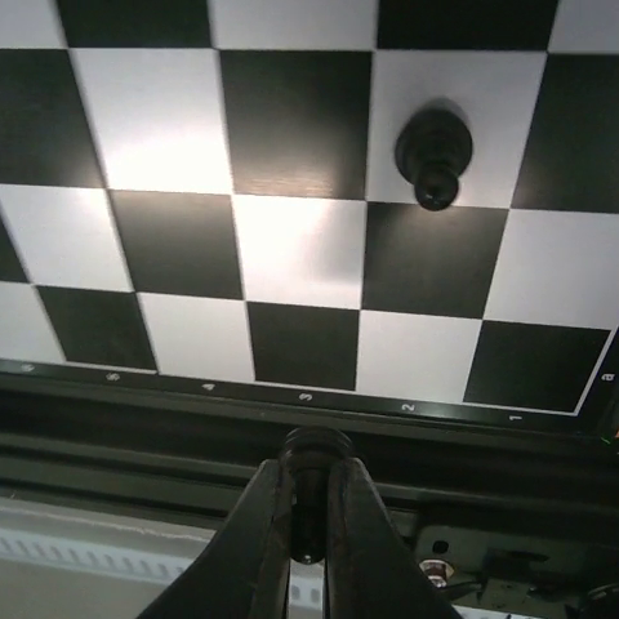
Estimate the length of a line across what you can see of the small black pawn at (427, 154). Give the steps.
Physical size ≈ 1.5 cm
Endpoints: (396, 142), (465, 169)
Apparent size = sqrt((465 - 396)^2 + (169 - 142)^2) = 74 px
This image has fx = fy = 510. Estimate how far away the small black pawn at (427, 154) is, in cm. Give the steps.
Depth = focal length * physical size / apparent size = 510 * 1.5 / 74 = 10.3 cm
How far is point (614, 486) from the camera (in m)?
0.20
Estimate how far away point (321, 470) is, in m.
0.09
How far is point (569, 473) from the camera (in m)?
0.21
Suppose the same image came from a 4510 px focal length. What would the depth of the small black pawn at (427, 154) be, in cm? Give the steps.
Depth = focal length * physical size / apparent size = 4510 * 1.5 / 74 = 91.4 cm
